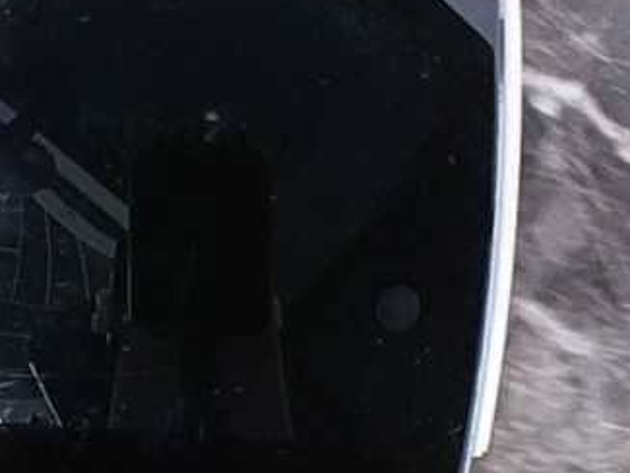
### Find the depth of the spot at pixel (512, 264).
9.7 cm.

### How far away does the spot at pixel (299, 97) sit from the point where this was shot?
8.7 cm.

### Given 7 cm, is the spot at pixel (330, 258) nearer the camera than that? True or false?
False.

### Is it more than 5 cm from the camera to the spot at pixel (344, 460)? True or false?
True.

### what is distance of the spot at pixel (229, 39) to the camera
8.5 cm.

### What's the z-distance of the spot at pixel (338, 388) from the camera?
9.0 cm.

